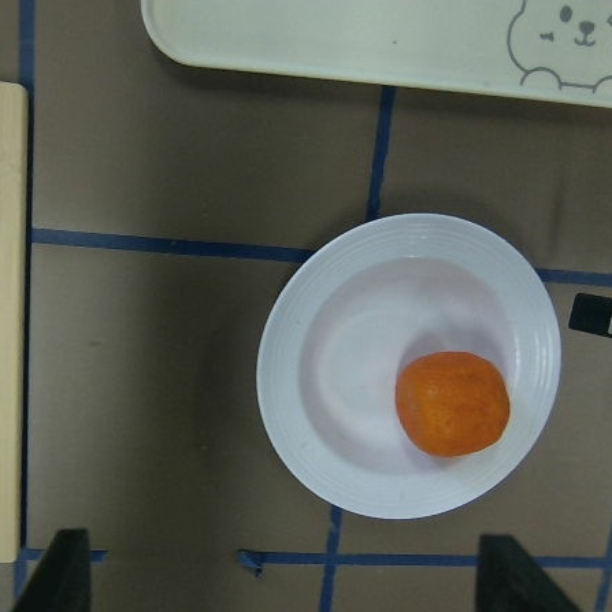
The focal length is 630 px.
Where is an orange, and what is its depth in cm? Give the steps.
Pixel: (451, 396)
Endpoints: (396, 404), (508, 404)
Span in pixels = 508 - 396 = 112 px
Actual span ≈ 7.4 cm
Distance = focal length · actual span / span in pixels = 630 · 7.4 / 112 = 41.6 cm
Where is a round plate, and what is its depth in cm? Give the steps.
Pixel: (408, 286)
Endpoints: (258, 366), (559, 366)
Span in pixels = 559 - 258 = 301 px
Actual span ≈ 22.4 cm
Distance = focal length · actual span / span in pixels = 630 · 22.4 / 301 = 46.9 cm
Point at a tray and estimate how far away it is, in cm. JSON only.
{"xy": [585, 51], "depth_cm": 44.6}
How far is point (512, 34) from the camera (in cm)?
43.7
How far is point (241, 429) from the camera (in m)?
0.48
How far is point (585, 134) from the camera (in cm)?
46.1
